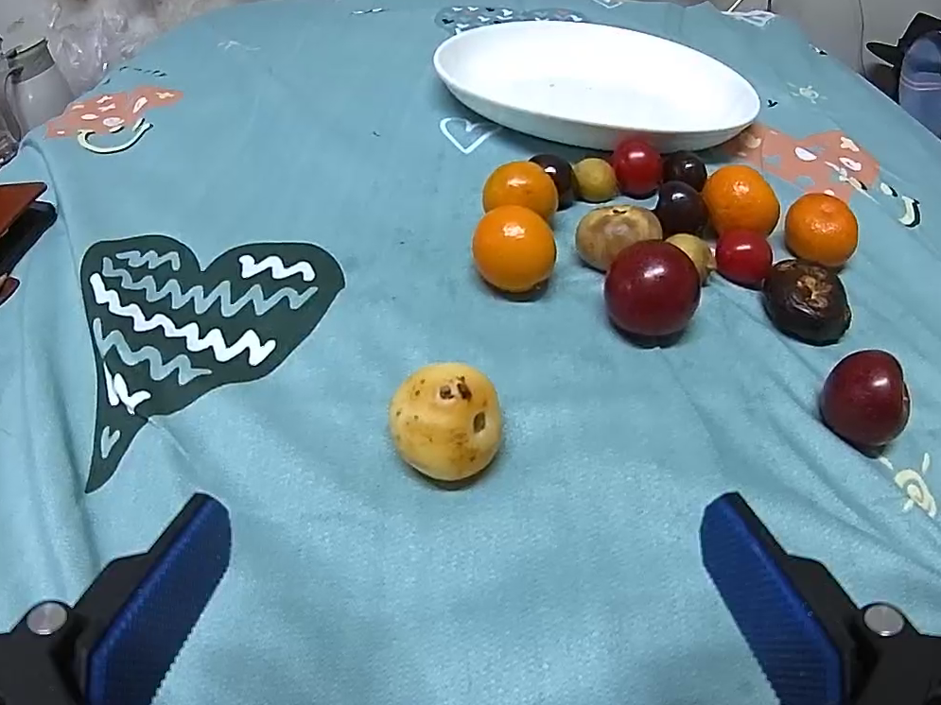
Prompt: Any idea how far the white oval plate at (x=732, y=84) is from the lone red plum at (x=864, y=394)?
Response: 13.5 inches.

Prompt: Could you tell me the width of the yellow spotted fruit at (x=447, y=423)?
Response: 1.5 inches.

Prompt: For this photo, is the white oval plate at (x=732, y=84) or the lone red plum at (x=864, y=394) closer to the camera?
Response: The lone red plum.

